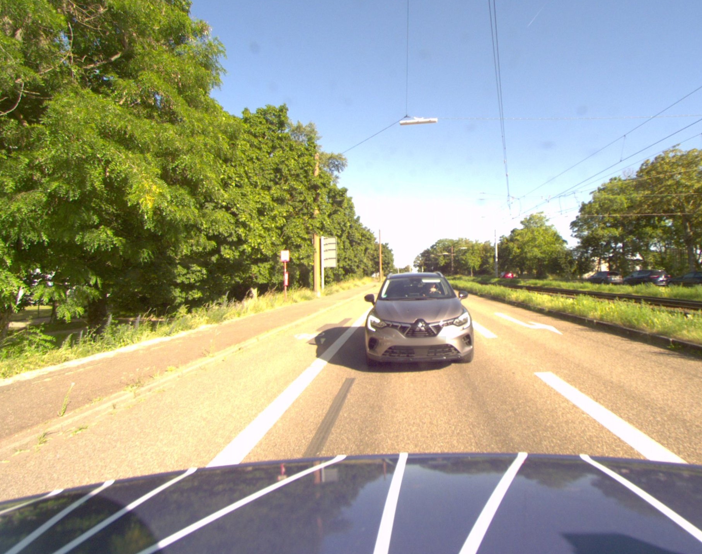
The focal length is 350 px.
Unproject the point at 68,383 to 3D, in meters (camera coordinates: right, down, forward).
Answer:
(-4.56, 1.76, 6.62)

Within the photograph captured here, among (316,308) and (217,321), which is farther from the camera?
(316,308)

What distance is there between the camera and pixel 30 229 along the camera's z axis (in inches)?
287

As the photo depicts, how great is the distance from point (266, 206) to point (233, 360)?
739 cm

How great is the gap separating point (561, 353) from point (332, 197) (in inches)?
1212

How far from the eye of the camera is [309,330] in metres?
11.6

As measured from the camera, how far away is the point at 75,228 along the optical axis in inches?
282

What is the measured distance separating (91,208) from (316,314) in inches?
355

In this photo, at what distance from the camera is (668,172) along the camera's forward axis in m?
26.5

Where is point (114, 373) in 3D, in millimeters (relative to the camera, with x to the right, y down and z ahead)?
(-4161, 1740, 7084)

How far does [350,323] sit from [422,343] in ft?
24.5

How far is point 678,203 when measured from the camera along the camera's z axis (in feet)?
95.4

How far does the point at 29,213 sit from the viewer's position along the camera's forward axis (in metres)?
6.79

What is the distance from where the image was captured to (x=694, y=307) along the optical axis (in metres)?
12.4

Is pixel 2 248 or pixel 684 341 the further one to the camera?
pixel 2 248

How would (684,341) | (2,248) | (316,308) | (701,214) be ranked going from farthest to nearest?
(701,214)
(316,308)
(2,248)
(684,341)

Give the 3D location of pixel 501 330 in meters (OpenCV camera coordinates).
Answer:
(4.25, 1.51, 9.30)

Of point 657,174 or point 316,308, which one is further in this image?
point 657,174

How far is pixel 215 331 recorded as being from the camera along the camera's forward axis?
1198cm

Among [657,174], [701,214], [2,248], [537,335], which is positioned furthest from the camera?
[657,174]

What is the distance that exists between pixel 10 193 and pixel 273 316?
9369 mm

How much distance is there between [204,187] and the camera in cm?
760

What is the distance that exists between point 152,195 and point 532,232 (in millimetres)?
71475
